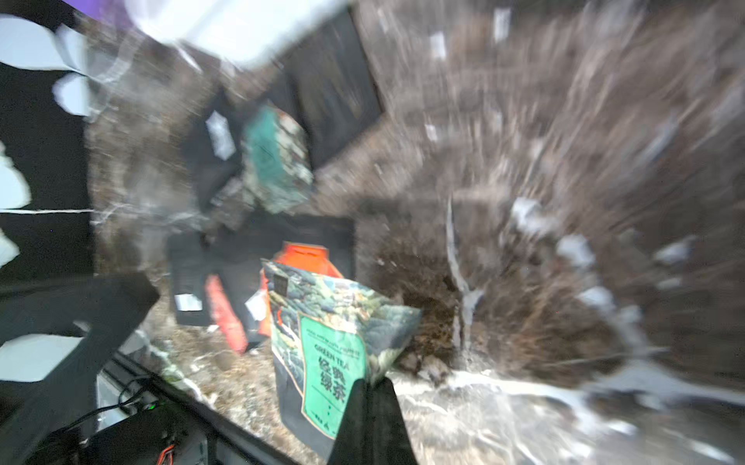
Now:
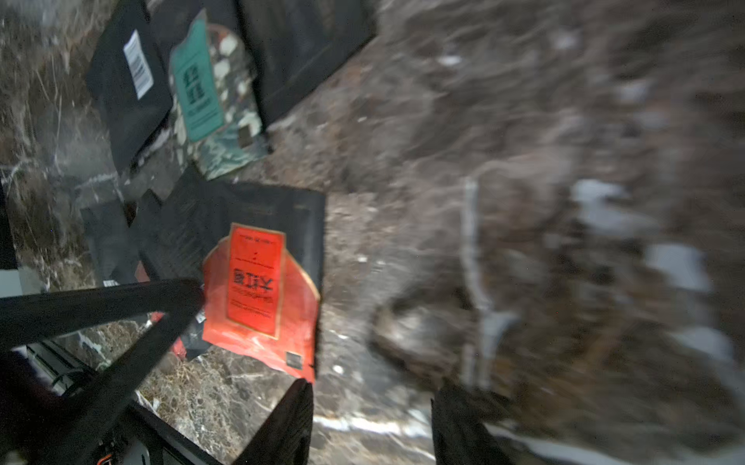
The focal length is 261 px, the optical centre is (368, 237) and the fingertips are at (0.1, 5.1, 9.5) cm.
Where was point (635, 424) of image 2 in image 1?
[564, 359]
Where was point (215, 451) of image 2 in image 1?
[264, 433]
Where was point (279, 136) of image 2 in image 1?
[324, 183]
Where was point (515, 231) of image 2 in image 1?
[479, 235]
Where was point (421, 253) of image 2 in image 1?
[421, 255]
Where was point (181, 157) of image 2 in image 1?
[251, 199]
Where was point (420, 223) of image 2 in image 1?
[419, 234]
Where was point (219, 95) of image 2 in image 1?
[283, 157]
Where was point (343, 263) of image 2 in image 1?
[368, 267]
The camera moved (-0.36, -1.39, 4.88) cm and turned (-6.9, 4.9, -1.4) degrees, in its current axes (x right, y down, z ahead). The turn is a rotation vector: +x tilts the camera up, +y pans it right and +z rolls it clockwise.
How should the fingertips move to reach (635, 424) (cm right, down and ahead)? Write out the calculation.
Match in image 1: (564, 359)
Lens distortion: small
Corrected for the turn = (564, 359) rotated by (6.9, -4.9, 1.4) degrees = (521, 321)
Disparity in x = 521 − 635 = -114 px
Pixels from centre = 521 − 368 = 153 px
Depth = (focal length × move right − pixels from centre × move ahead) ÷ disparity = (261 × (-0.36) − 153 × 4.88) ÷ (-114) = (-93.96 − 746.64) ÷ (-114) = -840.6 ÷ (-114) = 7.4 cm
Right of the camera ≈ 7.6 cm
Down from the camera ≈ 5.0 cm
Offset = (right, down, depth) − fingertips = (7.6, 5.0, 7.4) − (0.1, 5.1, 9.5) = (7.5, -0.1, -2.1) cm
Would the fingertips close on that exact spot? no
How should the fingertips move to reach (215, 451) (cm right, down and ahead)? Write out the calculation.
Match in image 1: (264, 433)
Lens distortion: small
Corrected for the turn = (264, 433) rotated by (6.9, -4.9, 1.4) degrees = (242, 391)
Disparity in y = 391 − 451 = -60 px
Pixels from centre = 391 − 237 = 154 px
Depth = (focal length × move down − pixels from centre × move ahead) ÷ disparity = (261 × (-1.39) − 154 × 4.88) ÷ (-60) = (-362.79 − 751.52) ÷ (-60) = -1114.31 ÷ (-60) = 18.6 cm
Right of the camera ≈ -10.9 cm
Down from the camera ≈ 14.3 cm
Offset = (right, down, depth) − fingertips = (-10.9, 14.3, 18.6) − (0.1, 5.1, 9.5) = (-11.0, 9.2, 9.1) cm
Would the fingertips close on that exact spot? no
